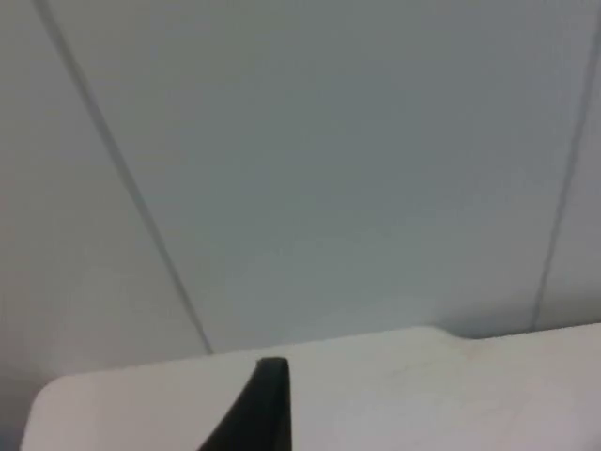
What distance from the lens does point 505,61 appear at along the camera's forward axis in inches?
18.66

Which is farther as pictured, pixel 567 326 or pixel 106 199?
pixel 567 326

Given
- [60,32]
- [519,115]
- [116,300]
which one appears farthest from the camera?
[116,300]

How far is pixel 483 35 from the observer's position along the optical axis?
45.6 centimetres

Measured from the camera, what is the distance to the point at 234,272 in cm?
61.8

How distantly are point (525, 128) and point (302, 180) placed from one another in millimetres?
206

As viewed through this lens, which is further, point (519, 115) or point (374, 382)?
point (374, 382)

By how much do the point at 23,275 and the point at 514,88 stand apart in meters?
0.501

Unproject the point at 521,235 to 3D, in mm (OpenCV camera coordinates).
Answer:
(234, -1, 623)

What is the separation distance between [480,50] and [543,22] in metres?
0.050

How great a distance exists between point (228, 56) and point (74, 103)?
12.8cm

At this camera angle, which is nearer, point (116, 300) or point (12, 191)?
point (12, 191)

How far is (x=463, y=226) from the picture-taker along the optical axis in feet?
1.986

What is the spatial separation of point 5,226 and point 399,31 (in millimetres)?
394

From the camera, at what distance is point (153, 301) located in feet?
2.093

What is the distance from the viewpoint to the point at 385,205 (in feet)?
1.882

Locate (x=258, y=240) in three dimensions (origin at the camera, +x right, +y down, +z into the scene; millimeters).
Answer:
(-47, 4, 588)

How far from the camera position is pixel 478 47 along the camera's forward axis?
462 mm

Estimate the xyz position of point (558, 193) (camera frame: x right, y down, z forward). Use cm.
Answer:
(25.5, -4.3, 58.3)

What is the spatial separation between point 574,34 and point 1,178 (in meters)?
0.490

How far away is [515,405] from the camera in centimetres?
62.5

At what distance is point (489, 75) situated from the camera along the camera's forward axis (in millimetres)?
481

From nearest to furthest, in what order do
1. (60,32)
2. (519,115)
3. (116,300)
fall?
(60,32) < (519,115) < (116,300)
